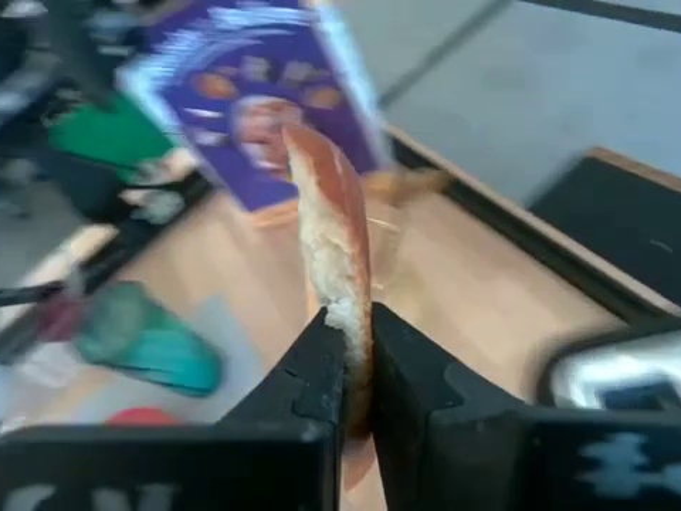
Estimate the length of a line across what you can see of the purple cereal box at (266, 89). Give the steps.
Physical size ≈ 22.4 cm
Edge pixels: (162, 126), (356, 59)
Apparent size = √((356 - 162)² + (126 - 59)²) = 205 px
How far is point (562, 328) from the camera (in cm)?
40.4
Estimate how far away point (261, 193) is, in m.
0.60
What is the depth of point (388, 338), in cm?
8.4
